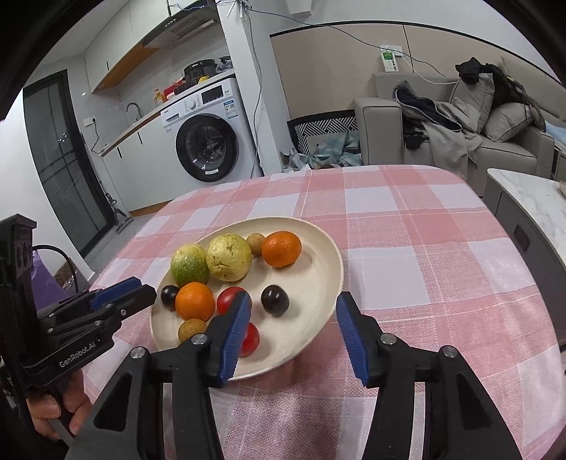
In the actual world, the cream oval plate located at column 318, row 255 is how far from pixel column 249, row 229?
Estimated: 0.101 meters.
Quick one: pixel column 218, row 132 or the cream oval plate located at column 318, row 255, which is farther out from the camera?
Pixel column 218, row 132, I'd say.
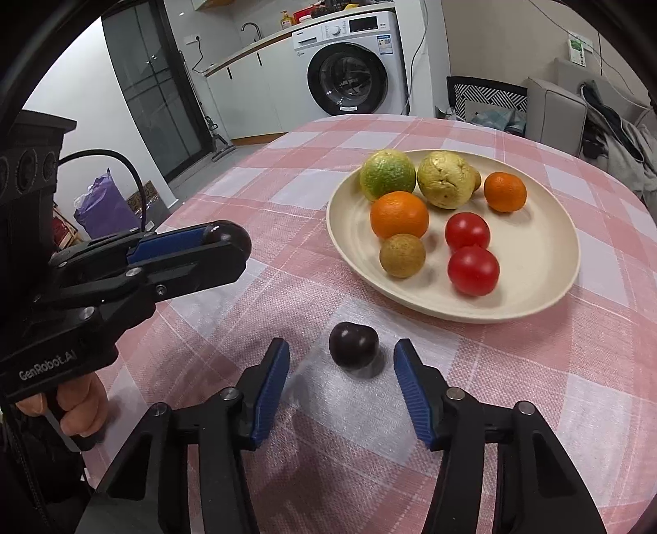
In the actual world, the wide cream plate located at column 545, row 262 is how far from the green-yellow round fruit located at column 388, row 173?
Estimated: 0.137 meters.
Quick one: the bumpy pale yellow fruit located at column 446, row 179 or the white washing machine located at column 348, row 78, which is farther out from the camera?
The white washing machine, I'd say.
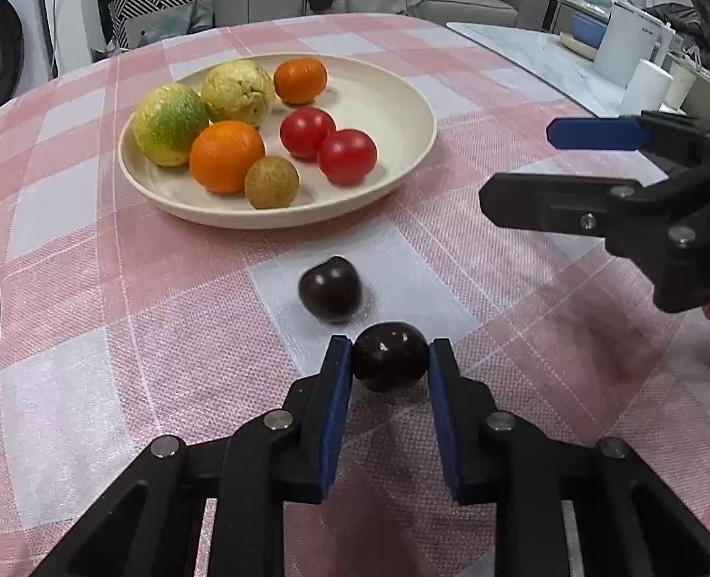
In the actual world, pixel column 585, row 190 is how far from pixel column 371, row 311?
Estimated: 0.097 meters.
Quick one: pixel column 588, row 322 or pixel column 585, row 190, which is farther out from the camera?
Pixel column 588, row 322, I'd say.
